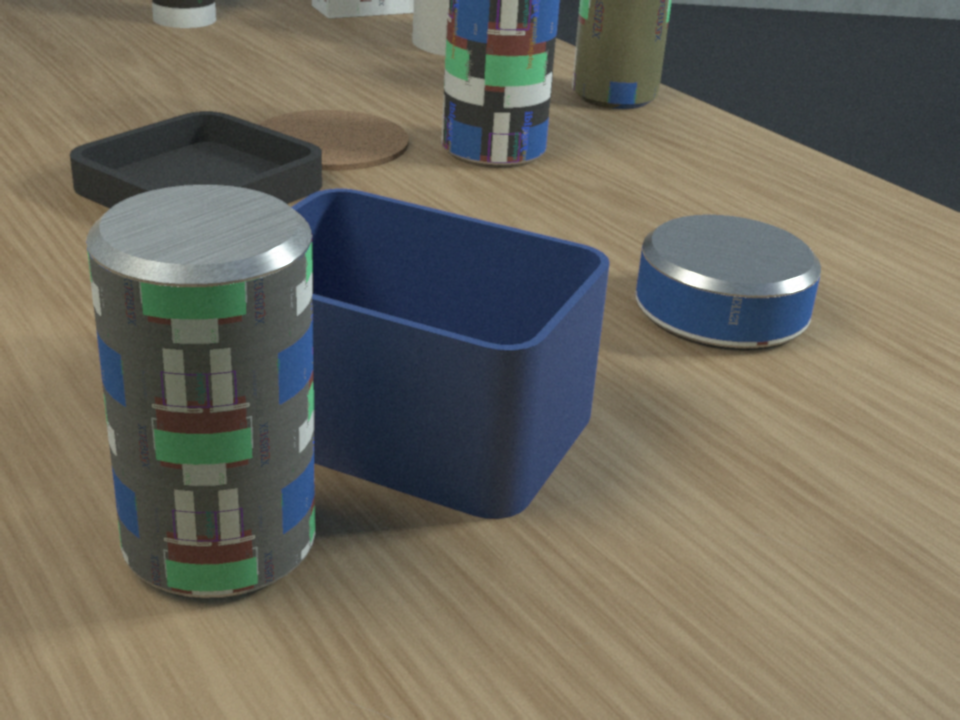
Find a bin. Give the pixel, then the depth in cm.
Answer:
[436, 382], 43.0 cm

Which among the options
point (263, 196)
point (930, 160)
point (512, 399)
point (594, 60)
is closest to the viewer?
point (263, 196)

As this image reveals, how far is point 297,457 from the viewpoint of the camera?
39.3cm

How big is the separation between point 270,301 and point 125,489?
0.278ft

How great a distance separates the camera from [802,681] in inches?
15.23

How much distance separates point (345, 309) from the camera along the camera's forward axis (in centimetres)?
43.2

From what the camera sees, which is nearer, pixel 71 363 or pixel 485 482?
pixel 485 482

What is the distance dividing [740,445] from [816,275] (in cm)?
11.4

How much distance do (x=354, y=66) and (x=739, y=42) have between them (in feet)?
8.566

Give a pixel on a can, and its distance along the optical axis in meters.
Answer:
(207, 385), 0.358 meters

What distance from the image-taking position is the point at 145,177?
699 mm

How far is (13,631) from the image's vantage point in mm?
385

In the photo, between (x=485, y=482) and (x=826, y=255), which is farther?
(x=826, y=255)

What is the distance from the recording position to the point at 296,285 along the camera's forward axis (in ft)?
1.192

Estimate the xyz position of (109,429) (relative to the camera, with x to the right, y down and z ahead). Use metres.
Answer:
(-0.117, 0.022, 0.386)

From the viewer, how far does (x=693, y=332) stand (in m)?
0.566

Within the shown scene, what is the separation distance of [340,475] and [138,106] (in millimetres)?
438

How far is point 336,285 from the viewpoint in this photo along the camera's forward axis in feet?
1.787

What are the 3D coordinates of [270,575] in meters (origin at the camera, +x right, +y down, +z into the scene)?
(-0.069, 0.071, 0.404)
